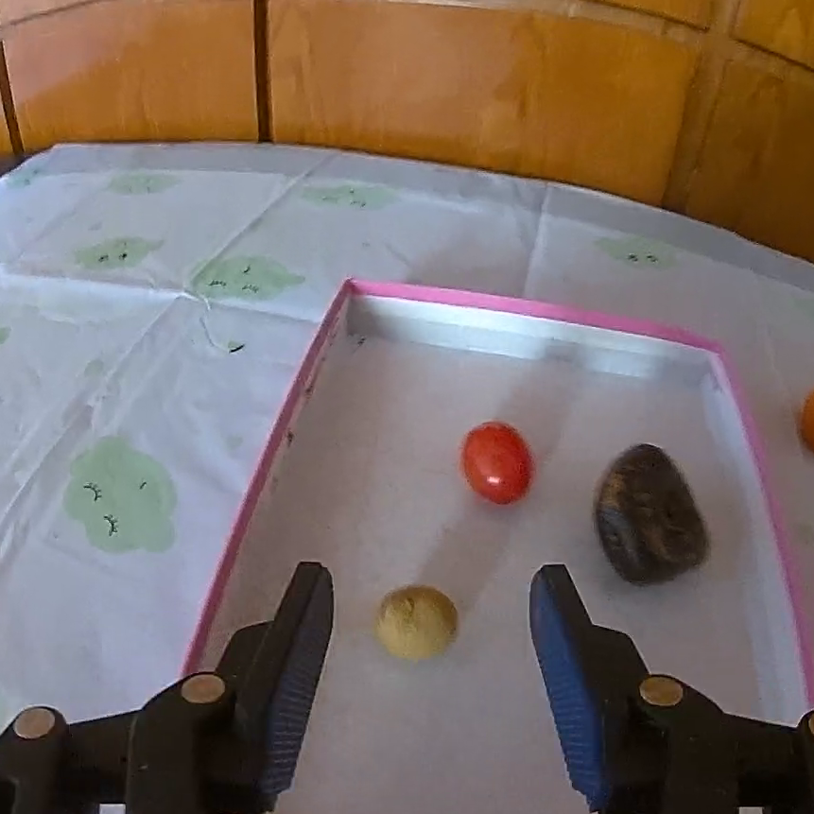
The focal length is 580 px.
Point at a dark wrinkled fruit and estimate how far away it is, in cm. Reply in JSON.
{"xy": [650, 527], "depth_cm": 18.0}
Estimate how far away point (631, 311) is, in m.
0.325
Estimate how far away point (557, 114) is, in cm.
42.4
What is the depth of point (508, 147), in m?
0.454
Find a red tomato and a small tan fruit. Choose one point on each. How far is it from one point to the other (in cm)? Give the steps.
Red tomato: pixel (498, 463), depth ≈ 20.7 cm
Small tan fruit: pixel (414, 621), depth ≈ 16.5 cm
Offset in the image plane ≈ 5.3 cm
Depth offset = 20.7 - 16.5 = 4.2 cm
Distance = sqrt(offset in the image plane^2 + depth offset^2) = sqrt(5.3^2 + 4.2^2) = 6.8 cm
